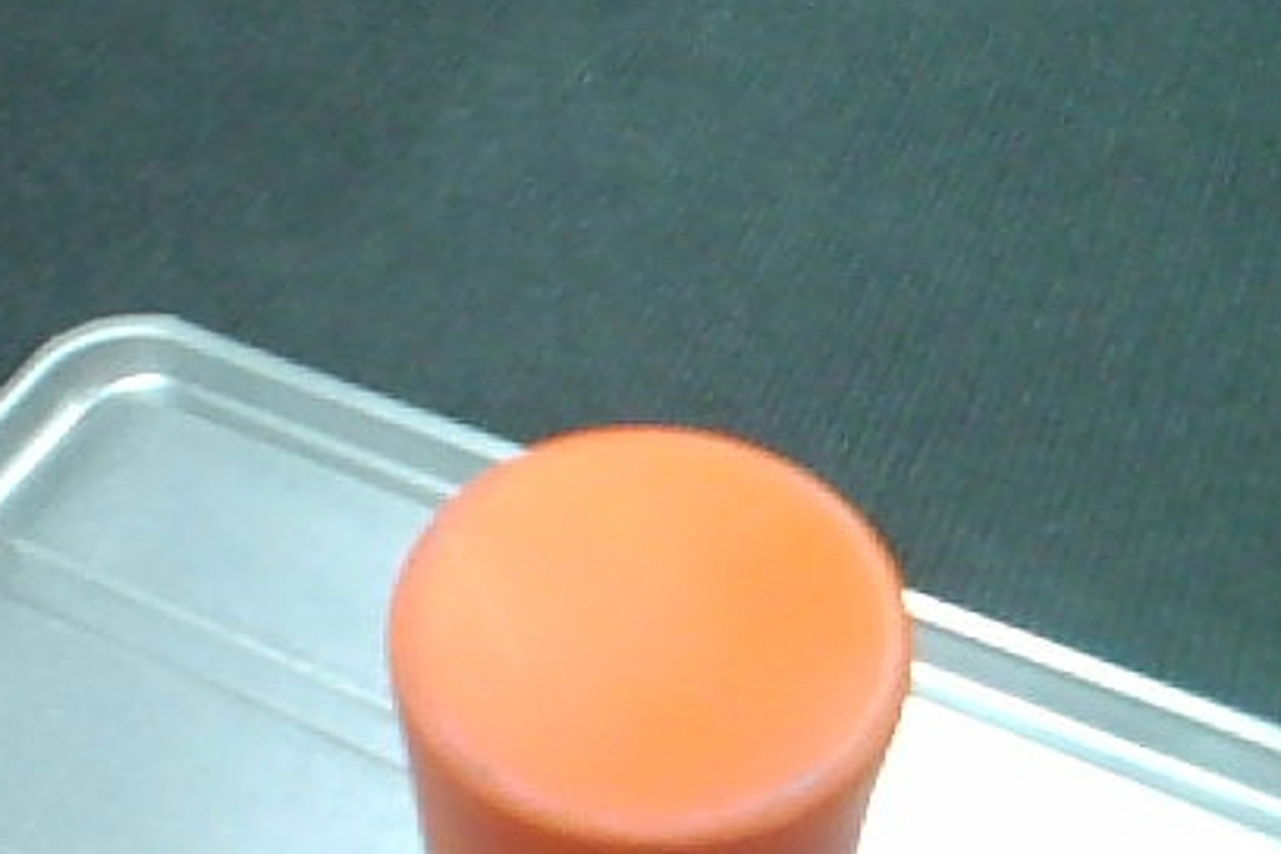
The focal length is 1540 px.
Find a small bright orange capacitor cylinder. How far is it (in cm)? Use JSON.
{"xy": [648, 635], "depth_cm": 13.8}
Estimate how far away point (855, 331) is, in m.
0.274
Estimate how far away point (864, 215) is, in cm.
29.1
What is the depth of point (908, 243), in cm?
28.6
